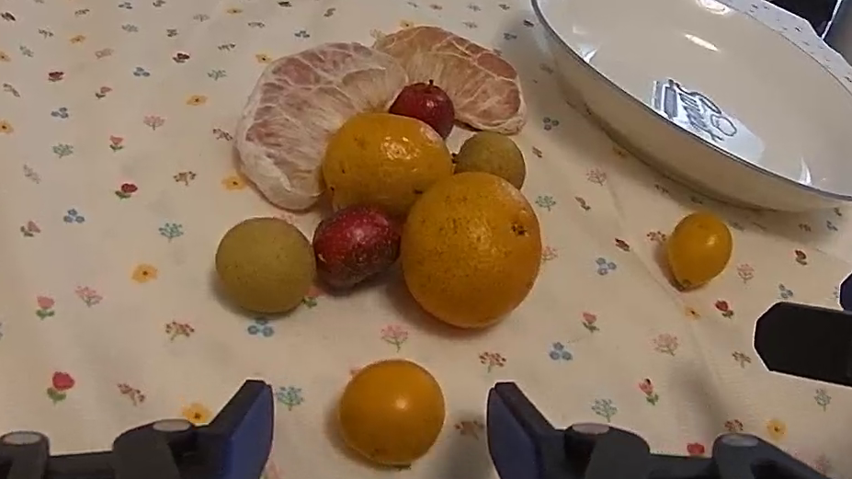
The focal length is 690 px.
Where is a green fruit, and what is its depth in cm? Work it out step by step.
Position in the image: (266, 263)
Edges: (214, 267), (315, 267)
Apparent size = 315 - 214 = 101 px
Actual size ≈ 2.8 cm
Distance from the camera = focal length × actual size / apparent size = 690 × 2.8 / 101 = 19.1 cm
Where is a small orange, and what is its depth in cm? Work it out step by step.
Position in the image: (391, 412)
Edges: (366, 463), (415, 363)
Apparent size = √((415 - 366)² + (463 - 363)²) = 111 px
Actual size ≈ 2.7 cm
Distance from the camera = focal length × actual size / apparent size = 690 × 2.7 / 111 = 16.8 cm
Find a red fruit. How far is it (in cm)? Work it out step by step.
Position in the image: (356, 245)
Edges: (357, 205), (357, 286)
Apparent size = 286 - 205 = 81 px
Actual size ≈ 2.3 cm
Distance from the camera = focal length × actual size / apparent size = 690 × 2.3 / 81 = 19.6 cm
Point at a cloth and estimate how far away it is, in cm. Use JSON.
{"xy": [23, 136], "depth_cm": 21.4}
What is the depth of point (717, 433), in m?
0.187
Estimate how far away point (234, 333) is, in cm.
18.5
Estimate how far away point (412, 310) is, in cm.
20.3
